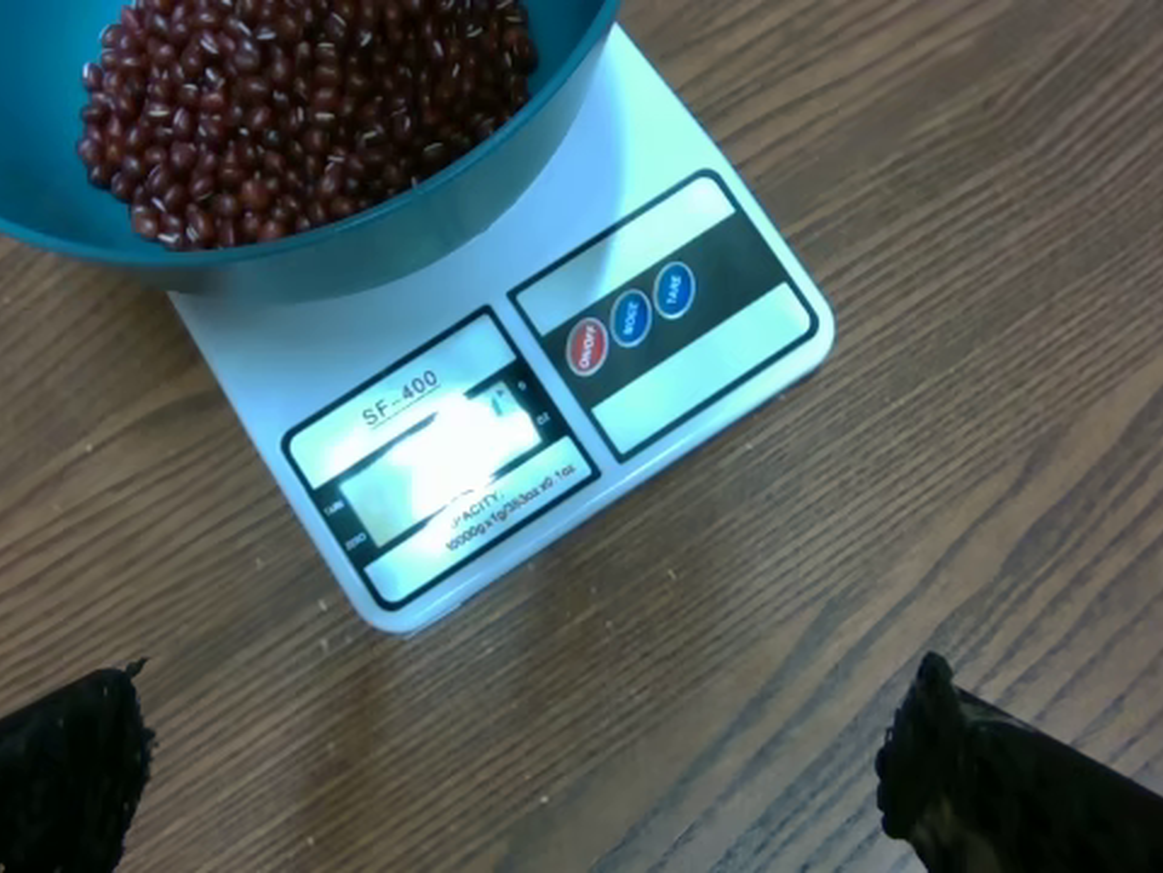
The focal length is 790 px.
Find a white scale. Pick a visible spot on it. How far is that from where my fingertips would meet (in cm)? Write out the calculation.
Where the fingertips would meet: pixel (524, 716), depth ≈ 9.5 cm
White scale: pixel (466, 398), depth ≈ 21.2 cm
Ahead = object depth - fingertip depth = 21.2 - 9.5 = 11.7 cm
Right of the fingertips ≈ -1.7 cm
Down from the fingertips ≈ -4.4 cm
Straight-line distance = √(ahead² + right² + down²) = √(11.7² + (-1.7)² + (-4.4)²) = 12.6 cm
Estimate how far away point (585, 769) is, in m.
0.209
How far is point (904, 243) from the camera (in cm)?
23.4
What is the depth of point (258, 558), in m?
0.226
